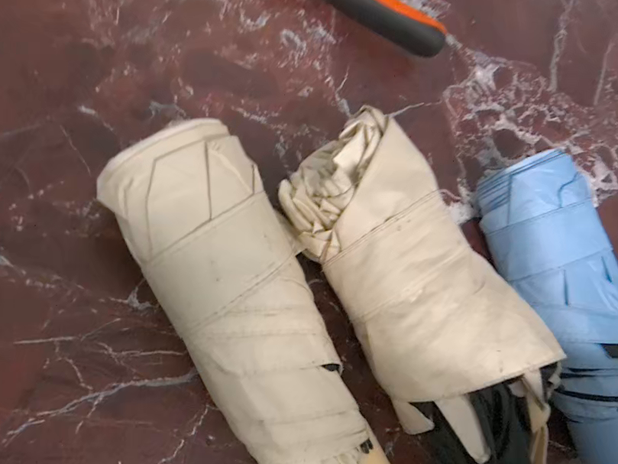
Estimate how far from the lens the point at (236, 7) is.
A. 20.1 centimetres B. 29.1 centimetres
B
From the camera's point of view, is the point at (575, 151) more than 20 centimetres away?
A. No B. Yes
B
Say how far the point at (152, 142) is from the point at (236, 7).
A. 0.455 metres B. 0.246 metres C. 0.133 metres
C
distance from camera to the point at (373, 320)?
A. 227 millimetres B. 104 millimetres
A
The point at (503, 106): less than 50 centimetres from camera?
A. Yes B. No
A
